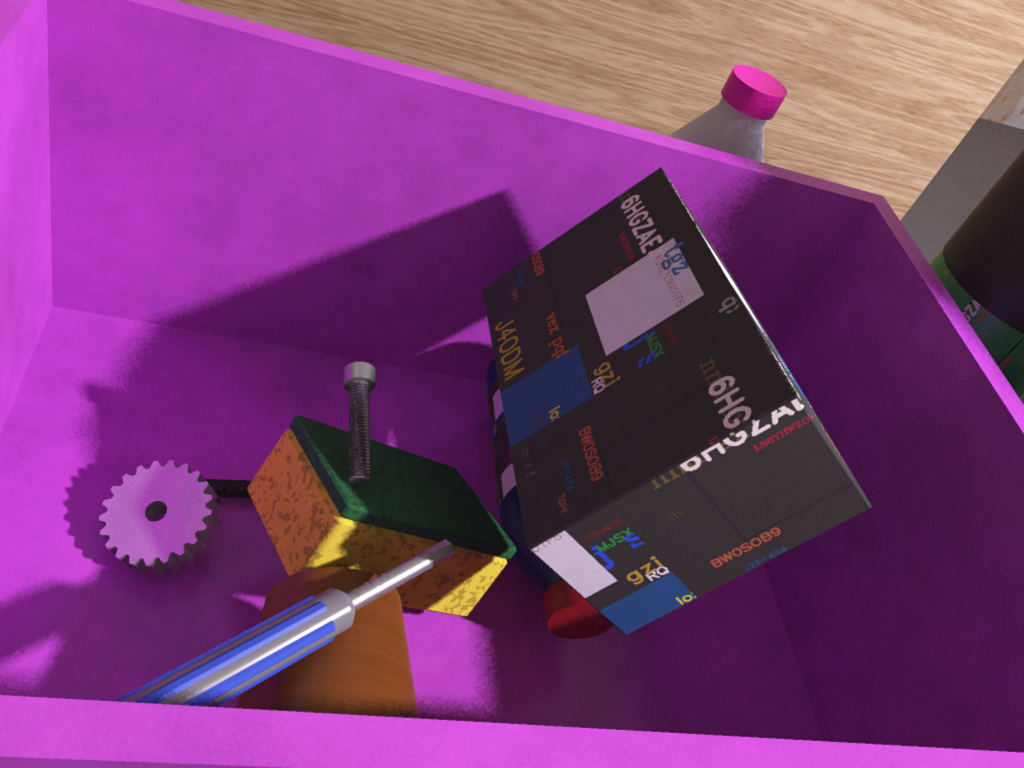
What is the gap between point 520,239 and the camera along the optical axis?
44.3cm

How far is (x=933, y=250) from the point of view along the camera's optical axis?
2.453 metres

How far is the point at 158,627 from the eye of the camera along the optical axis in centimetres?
35.1

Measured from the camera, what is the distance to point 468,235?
17.25 inches

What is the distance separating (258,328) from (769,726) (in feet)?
1.046

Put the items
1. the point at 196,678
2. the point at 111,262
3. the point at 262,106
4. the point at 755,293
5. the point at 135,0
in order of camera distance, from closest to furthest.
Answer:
the point at 196,678, the point at 135,0, the point at 262,106, the point at 111,262, the point at 755,293

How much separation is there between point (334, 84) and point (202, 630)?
23.0 centimetres

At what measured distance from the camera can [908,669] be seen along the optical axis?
14.78 inches

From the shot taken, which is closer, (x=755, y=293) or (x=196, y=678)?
(x=196, y=678)

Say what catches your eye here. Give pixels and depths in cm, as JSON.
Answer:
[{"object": "box", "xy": [653, 414], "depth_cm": 28.9}, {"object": "sponge", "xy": [377, 516], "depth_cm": 32.1}]

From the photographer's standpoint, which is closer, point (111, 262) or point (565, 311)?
point (565, 311)

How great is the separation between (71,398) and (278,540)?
0.488ft

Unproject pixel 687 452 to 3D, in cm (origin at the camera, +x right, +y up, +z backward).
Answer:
(5.3, -2.1, -27.0)

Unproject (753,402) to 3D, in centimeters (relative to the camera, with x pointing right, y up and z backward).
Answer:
(7.2, -0.6, -26.6)

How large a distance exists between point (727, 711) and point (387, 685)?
194mm

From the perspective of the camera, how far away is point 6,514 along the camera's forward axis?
0.362 metres

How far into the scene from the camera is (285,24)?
0.751 metres

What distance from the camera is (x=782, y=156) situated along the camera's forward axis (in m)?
0.900
